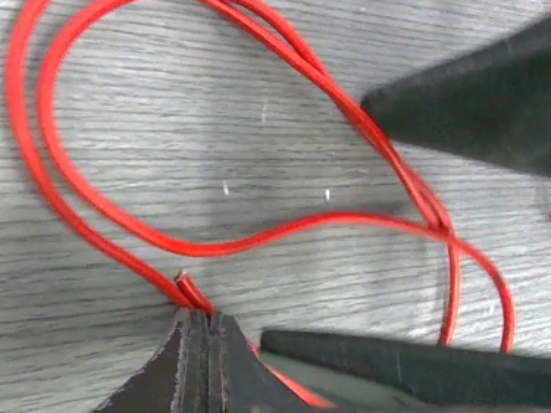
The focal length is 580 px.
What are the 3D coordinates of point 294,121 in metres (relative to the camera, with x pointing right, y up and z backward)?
(0.005, 0.023, -0.164)

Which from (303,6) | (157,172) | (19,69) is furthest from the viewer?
(303,6)

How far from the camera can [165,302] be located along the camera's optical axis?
145 mm

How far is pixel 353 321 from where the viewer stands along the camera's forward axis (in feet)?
0.601

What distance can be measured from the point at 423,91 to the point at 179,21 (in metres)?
0.065

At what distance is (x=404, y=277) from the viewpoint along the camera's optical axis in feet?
0.640

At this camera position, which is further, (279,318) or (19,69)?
(279,318)

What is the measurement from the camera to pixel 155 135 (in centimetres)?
14.0

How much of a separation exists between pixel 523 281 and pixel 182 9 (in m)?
0.170

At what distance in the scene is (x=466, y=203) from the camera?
21.0 cm

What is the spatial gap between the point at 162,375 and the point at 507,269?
16.9cm

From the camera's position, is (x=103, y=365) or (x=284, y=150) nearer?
(x=103, y=365)

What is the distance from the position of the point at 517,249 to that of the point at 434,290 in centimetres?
4.7

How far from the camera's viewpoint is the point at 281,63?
0.524ft

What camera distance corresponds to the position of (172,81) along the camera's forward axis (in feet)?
0.465

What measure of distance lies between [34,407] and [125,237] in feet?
0.150

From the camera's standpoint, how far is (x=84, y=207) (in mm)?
131

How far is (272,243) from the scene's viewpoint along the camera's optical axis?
6.40 inches

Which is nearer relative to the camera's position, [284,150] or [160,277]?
[160,277]

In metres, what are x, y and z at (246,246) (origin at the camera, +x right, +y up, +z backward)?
(-0.008, -0.011, -0.154)

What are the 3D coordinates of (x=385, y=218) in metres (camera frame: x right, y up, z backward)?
(0.034, -0.004, -0.183)

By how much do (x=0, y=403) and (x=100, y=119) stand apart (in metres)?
0.069

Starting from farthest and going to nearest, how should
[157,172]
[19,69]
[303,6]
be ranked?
[303,6] > [157,172] > [19,69]
